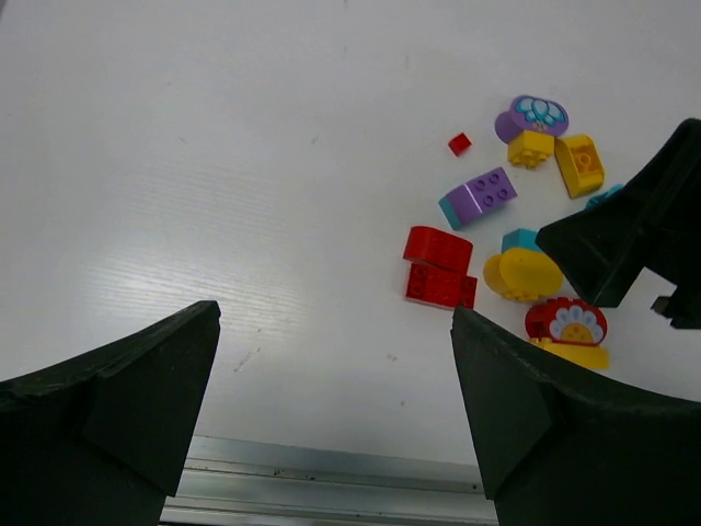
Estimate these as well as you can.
Distance from the fingertips to the metal rail @ column 317, row 477: 26 centimetres.
As far as I can tell, the red brick @ column 439, row 265 is 39 centimetres from the camera.
Measured sideways from the fingers, the position of the red brick @ column 439, row 265 is 8 centimetres to the right.
